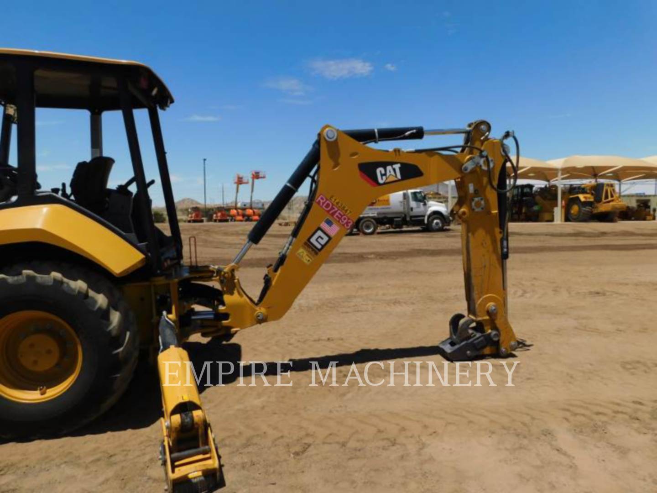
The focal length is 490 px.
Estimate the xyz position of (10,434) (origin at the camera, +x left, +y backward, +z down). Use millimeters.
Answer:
(2250, -3484, 1329)

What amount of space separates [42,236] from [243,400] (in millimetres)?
2068

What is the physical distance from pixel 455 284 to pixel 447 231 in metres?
16.2

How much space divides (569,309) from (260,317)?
5169mm

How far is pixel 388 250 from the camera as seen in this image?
56.2ft

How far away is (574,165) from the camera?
40094mm

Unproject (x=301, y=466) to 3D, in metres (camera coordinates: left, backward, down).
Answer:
(0.18, -3.21, 1.43)

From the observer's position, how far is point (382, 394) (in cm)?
436

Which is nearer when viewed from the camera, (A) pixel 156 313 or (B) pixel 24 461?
(B) pixel 24 461

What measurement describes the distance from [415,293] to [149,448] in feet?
20.9

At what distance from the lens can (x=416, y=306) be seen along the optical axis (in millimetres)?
7957

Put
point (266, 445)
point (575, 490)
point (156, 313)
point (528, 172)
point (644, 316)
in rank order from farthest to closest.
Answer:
point (528, 172)
point (644, 316)
point (156, 313)
point (266, 445)
point (575, 490)

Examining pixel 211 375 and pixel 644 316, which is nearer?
pixel 211 375

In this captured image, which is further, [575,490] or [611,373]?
[611,373]

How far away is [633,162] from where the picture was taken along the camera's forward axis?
4038cm

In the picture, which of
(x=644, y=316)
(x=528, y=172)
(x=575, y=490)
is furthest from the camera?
(x=528, y=172)

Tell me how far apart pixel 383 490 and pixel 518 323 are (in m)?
4.36

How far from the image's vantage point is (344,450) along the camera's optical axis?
3.39m

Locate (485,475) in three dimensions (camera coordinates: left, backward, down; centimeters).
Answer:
(-98, -308, 143)

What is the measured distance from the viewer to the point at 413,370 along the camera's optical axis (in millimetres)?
4926

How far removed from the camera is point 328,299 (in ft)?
28.6

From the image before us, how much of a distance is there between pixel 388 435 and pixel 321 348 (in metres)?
2.28

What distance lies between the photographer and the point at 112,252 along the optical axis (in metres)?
3.71
